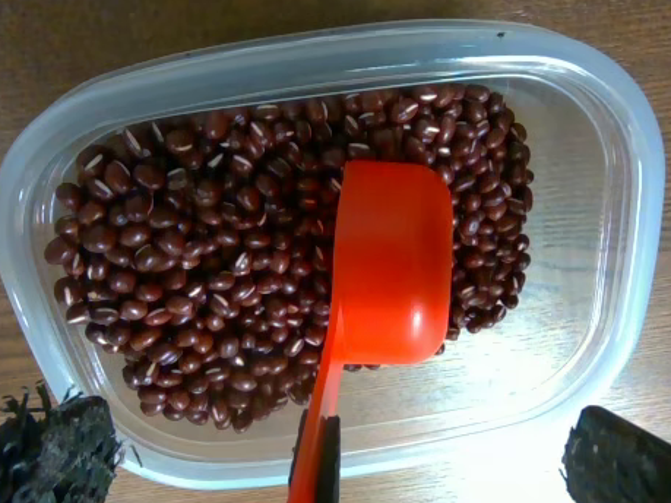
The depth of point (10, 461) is 6.8 cm.
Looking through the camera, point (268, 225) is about 13.0 cm away.
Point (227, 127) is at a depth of 11.9 cm.
